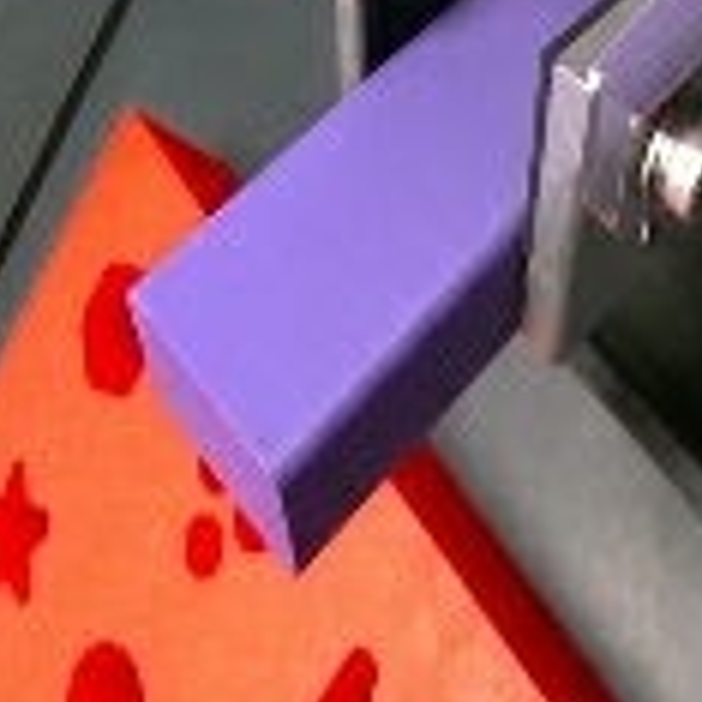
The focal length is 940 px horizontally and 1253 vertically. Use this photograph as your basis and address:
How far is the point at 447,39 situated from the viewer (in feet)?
0.54

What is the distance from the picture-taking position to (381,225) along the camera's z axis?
0.15 meters

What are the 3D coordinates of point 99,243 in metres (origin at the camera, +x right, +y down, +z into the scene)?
(-0.086, -0.028, 0.333)

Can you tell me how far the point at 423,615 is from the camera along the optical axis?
0.25 metres

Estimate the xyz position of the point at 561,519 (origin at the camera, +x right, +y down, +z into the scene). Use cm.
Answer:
(6.5, 3.9, 28.6)

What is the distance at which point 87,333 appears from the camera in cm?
33.4

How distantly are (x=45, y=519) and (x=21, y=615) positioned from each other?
0.03 m

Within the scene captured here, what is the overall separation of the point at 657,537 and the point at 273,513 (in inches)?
6.62

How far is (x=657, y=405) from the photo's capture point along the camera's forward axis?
0.779 ft

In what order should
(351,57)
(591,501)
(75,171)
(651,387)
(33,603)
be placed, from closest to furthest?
1. (351,57)
2. (651,387)
3. (591,501)
4. (33,603)
5. (75,171)

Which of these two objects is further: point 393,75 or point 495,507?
point 495,507

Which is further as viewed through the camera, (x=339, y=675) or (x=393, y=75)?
(x=339, y=675)

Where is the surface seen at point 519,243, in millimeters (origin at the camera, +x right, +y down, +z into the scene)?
(27, -13, 149)

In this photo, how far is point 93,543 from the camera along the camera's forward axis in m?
0.32

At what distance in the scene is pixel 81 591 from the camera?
319 mm

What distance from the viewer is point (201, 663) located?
11.39 inches

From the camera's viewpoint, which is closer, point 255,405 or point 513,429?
point 255,405

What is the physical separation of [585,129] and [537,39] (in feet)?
0.15

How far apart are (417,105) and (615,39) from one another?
0.134ft

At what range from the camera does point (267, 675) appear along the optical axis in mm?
276

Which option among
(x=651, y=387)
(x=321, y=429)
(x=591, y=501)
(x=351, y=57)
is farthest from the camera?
(x=591, y=501)

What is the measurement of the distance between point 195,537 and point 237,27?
0.528ft

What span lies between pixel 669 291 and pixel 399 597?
0.10 metres
